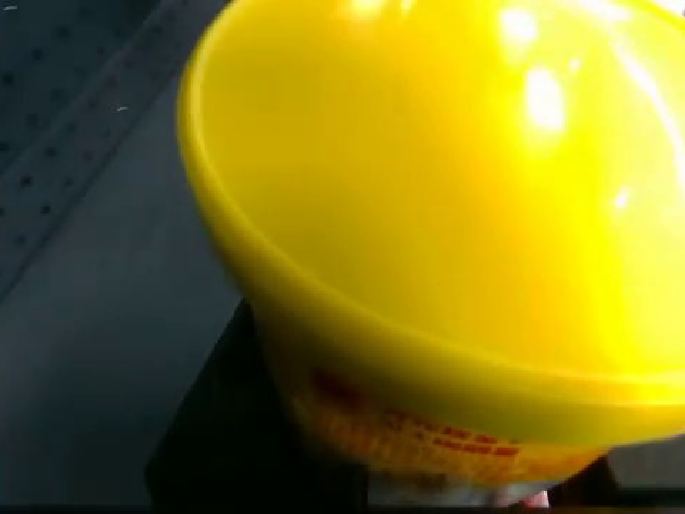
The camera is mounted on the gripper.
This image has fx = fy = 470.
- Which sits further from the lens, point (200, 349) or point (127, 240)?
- Point (127, 240)
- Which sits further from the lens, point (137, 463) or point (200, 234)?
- Point (200, 234)
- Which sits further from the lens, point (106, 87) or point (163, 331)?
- Point (106, 87)
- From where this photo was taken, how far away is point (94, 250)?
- 0.295m
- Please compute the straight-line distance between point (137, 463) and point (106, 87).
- 0.254m
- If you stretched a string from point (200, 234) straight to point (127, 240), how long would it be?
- 0.044m
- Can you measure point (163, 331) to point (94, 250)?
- 0.079m
